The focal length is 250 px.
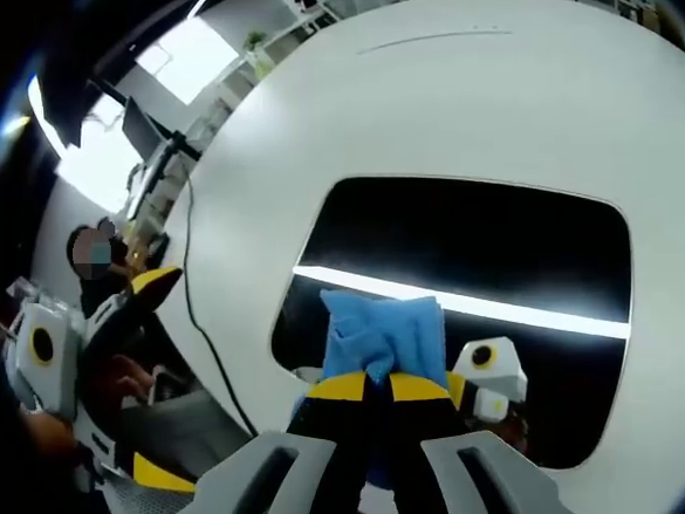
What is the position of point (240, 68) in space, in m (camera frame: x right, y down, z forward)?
(-1.926, -3.376, 3.201)

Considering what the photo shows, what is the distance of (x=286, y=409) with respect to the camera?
0.521ft

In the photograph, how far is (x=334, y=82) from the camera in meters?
0.334

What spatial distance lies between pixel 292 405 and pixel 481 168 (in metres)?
0.225

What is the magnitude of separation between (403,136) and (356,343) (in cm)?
18.3

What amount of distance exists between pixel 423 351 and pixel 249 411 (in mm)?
165

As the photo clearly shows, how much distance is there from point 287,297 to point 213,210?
0.835 ft

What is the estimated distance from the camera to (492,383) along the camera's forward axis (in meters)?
0.093

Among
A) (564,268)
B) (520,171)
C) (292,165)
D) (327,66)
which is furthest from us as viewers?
(327,66)

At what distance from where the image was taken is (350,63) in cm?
34.8

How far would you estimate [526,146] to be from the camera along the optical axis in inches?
5.35

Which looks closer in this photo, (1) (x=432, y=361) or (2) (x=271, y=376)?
(1) (x=432, y=361)

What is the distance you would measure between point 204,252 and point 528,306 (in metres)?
0.369

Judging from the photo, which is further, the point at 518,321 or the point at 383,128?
the point at 383,128

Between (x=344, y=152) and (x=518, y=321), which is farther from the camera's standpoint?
(x=344, y=152)

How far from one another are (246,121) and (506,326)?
23.95 inches

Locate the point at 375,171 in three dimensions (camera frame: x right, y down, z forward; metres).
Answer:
(0.027, -0.073, 0.201)

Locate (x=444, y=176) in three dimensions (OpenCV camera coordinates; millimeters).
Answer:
(72, -59, 160)

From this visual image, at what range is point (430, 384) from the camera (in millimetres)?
89

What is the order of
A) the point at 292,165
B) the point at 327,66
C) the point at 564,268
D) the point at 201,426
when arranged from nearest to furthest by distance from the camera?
the point at 564,268 → the point at 201,426 → the point at 292,165 → the point at 327,66

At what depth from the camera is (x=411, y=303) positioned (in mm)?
120

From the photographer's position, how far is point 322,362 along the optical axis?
0.155 m

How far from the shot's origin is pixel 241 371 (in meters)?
0.196
